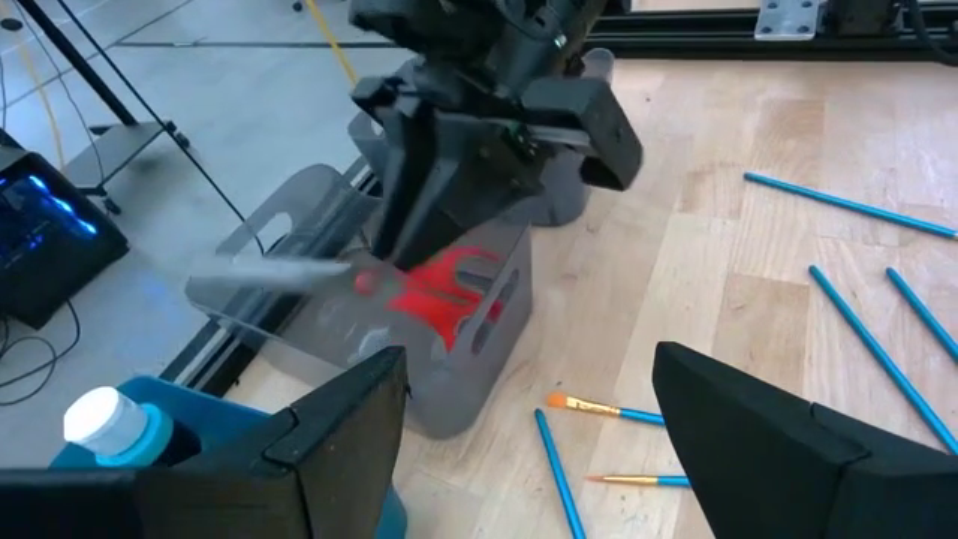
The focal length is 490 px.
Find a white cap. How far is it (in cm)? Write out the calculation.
Pixel: (105, 419)
Endpoints: (73, 403), (133, 443)
Size in pixels = sqrt((133 - 73)^2 + (443 - 403)^2) = 72 px
Physical size ≈ 3.3 cm
Distance = focal length * physical size / size in pixels = 490 * 3.3 / 72 = 22.5 cm
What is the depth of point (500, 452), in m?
0.275
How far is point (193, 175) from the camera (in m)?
2.325
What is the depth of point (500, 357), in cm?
29.9
